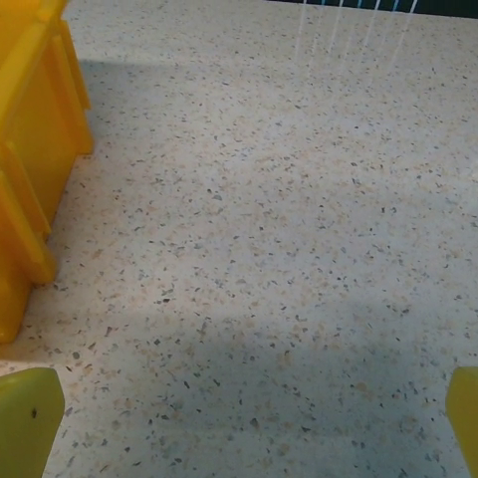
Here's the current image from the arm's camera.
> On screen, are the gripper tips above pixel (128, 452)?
yes
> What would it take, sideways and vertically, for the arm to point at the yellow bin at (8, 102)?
8.6 cm left and 5.7 cm up
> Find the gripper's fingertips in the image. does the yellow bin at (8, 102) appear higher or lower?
higher
